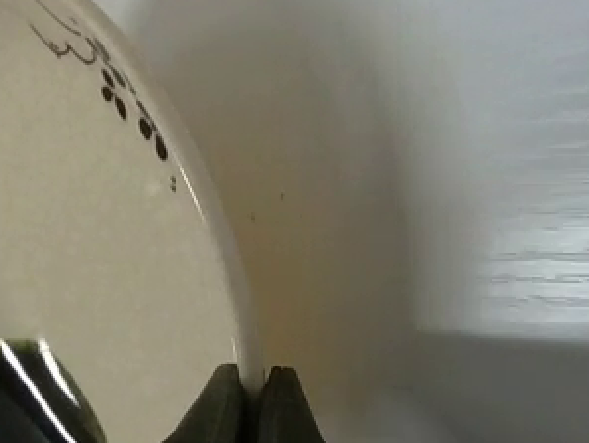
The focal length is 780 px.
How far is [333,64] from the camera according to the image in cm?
15.1

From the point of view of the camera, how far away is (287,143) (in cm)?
16.4

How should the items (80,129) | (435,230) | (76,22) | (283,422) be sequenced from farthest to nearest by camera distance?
(80,129) > (76,22) > (435,230) > (283,422)

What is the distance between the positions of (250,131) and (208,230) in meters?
0.047

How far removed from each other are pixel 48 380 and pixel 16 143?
0.068 metres

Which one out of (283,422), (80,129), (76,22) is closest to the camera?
(283,422)

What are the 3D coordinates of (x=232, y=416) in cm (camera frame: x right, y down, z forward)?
(-0.9, 2.9, 11.2)

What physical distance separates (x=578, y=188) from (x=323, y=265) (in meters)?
0.059

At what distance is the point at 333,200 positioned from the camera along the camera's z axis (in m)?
0.154

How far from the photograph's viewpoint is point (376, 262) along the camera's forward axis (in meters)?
0.145

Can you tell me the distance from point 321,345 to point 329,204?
0.029 meters

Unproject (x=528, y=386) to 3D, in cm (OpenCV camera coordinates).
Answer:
(3.7, 2.6, 12.0)

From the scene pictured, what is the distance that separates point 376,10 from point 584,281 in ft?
0.201

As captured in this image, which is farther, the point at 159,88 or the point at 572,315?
the point at 159,88

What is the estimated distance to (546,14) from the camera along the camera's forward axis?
0.115 m

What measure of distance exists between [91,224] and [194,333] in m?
0.045

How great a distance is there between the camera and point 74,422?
215 mm

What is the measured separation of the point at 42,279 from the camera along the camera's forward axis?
0.705 ft

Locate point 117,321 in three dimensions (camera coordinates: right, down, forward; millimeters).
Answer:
(-44, 25, 192)

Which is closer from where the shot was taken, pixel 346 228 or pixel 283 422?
pixel 283 422

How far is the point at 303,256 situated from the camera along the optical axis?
0.162 metres

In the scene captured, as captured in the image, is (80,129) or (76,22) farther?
(80,129)

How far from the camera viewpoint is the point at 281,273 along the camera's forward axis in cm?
16.9
